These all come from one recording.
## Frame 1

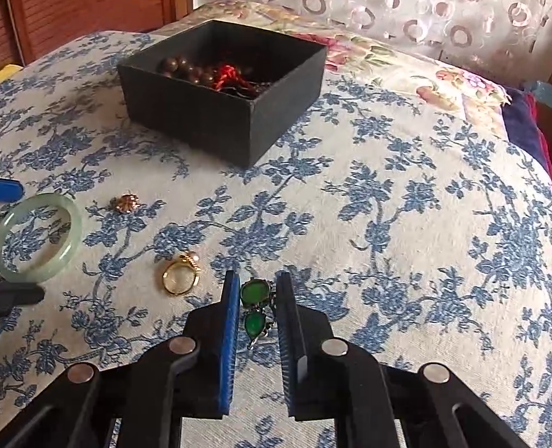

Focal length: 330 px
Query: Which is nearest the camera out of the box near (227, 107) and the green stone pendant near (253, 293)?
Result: green stone pendant
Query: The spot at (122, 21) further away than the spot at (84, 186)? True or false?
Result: true
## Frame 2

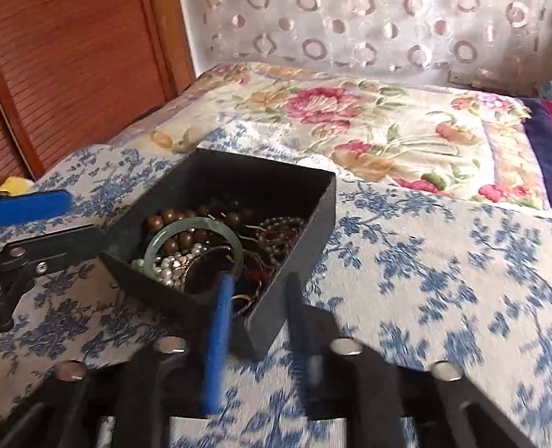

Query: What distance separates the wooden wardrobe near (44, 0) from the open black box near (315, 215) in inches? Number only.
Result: 41.3
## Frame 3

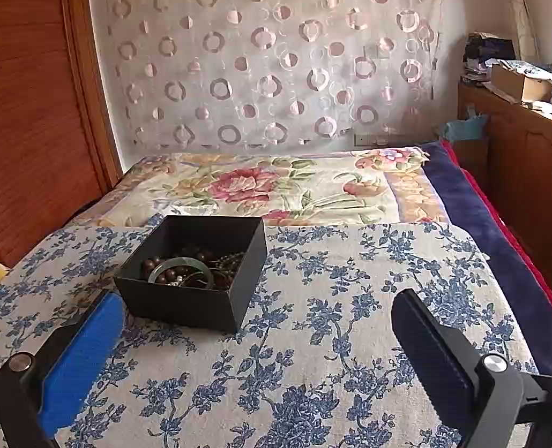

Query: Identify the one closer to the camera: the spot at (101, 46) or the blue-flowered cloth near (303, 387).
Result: blue-flowered cloth near (303, 387)
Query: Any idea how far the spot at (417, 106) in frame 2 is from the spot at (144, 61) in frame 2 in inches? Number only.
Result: 41.1
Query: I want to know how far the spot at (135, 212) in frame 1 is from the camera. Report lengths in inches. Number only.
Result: 7.8
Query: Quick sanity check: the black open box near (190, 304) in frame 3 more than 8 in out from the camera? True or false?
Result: true
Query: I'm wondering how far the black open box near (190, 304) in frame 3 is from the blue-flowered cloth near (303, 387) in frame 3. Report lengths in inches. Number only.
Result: 5.0
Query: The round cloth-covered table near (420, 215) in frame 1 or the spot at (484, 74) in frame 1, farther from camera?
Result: spot at (484, 74) in frame 1
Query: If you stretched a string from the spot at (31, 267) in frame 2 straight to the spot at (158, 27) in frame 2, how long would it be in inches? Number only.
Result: 53.5
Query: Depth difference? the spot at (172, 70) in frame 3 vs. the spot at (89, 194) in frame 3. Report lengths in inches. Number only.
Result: 27.5
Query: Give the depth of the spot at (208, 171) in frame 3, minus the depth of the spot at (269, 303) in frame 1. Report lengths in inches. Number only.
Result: 51.6
